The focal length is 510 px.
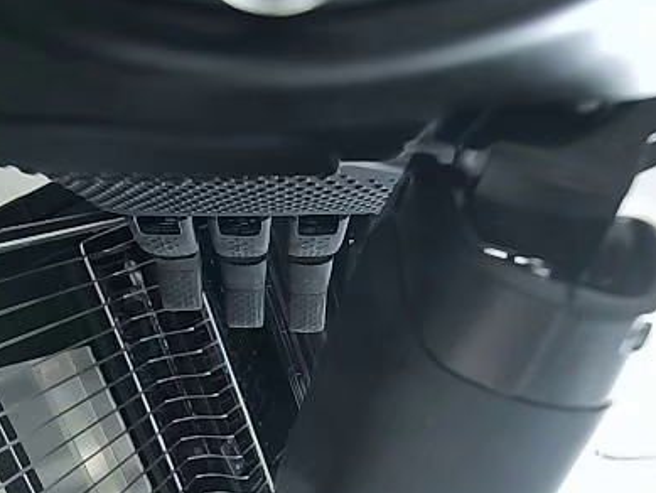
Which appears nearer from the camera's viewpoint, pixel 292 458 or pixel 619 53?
pixel 619 53

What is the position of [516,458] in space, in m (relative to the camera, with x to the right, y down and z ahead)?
(0.025, 0.028, 0.067)

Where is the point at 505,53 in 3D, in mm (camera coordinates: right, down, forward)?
(17, -18, 54)

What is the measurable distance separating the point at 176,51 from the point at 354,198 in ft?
0.153

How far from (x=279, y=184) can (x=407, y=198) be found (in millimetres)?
22

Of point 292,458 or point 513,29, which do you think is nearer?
point 513,29

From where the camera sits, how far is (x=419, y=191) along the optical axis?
0.211 feet

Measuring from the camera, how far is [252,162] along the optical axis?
6.7 cm

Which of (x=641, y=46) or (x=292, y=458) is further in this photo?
(x=292, y=458)

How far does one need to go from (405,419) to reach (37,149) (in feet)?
0.191

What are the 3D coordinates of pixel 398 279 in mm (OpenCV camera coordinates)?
(9, 4, 66)

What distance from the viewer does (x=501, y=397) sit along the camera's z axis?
0.210 ft

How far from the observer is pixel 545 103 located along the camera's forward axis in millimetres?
59

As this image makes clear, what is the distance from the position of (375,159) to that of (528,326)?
0.027m

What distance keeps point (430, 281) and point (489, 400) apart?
17 mm

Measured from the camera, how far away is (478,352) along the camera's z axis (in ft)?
0.205

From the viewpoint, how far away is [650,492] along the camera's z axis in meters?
0.789

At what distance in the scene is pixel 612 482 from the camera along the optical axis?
777 millimetres

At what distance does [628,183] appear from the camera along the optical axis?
0.195ft

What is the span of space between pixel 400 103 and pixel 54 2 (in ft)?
0.117

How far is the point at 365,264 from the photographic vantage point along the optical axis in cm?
7.1
